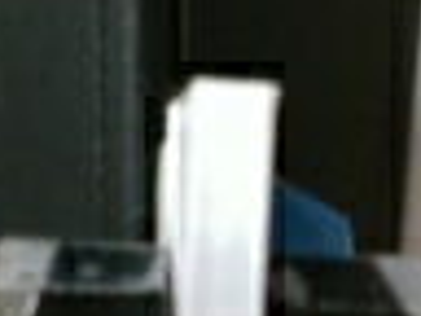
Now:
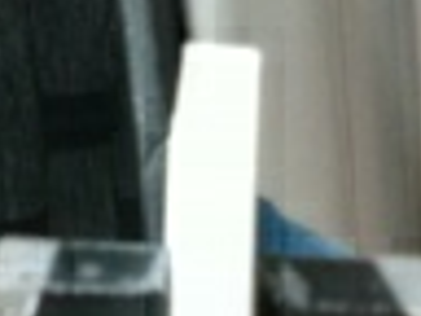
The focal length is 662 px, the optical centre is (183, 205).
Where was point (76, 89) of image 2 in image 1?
out of view
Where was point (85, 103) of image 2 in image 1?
out of view
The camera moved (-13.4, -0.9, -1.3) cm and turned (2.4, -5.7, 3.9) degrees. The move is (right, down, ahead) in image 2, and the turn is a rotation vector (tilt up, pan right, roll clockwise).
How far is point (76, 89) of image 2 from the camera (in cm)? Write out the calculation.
In image 1: out of view, so can't triangulate
Depth ≈ 32.0 cm
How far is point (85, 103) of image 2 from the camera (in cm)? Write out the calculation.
In image 1: out of view, so can't triangulate
Depth ≈ 32.4 cm
